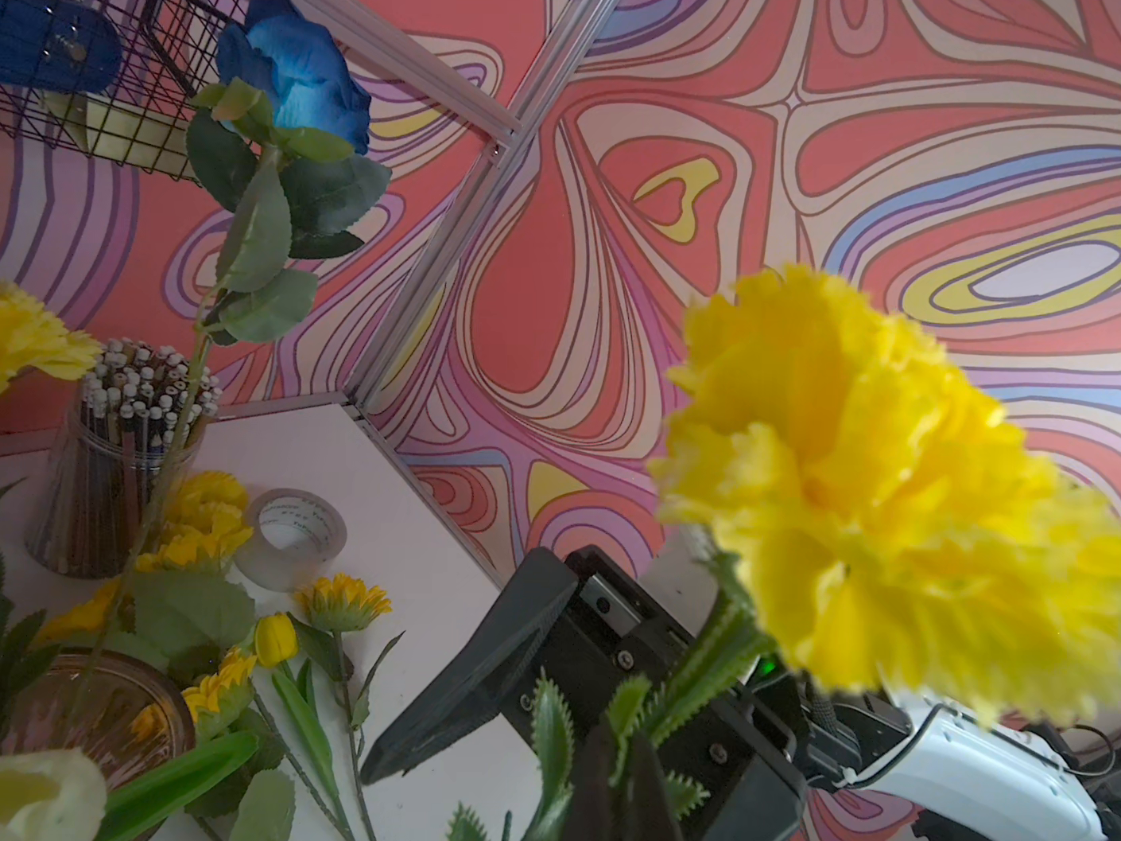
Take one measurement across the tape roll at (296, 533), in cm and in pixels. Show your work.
Real span: about 11.0 cm
Edges: (280, 593), (305, 490)
Apparent span = sqrt((305 - 280)^2 + (593 - 490)^2) = 106 px
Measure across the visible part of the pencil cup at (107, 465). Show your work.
Real span: about 20.2 cm
Edges: (46, 566), (176, 351)
Apparent span = sqrt((176 - 46)^2 + (566 - 351)^2) = 251 px
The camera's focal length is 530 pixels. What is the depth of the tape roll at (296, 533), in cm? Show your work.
Depth = focal length * real span / apparent span = 530 * 11.0 / 106 = 55.0 cm
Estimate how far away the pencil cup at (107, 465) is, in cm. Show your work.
Depth = focal length * real span / apparent span = 530 * 20.2 / 251 = 42.7 cm
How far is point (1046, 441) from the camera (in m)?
0.576
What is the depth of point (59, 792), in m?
0.143
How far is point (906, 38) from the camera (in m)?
0.554
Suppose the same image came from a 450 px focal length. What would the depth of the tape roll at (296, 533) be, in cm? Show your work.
Depth = focal length * real span / apparent span = 450 * 11.0 / 106 = 46.7 cm
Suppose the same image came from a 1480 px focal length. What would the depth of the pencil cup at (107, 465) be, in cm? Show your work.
Depth = focal length * real span / apparent span = 1480 * 20.2 / 251 = 119.1 cm
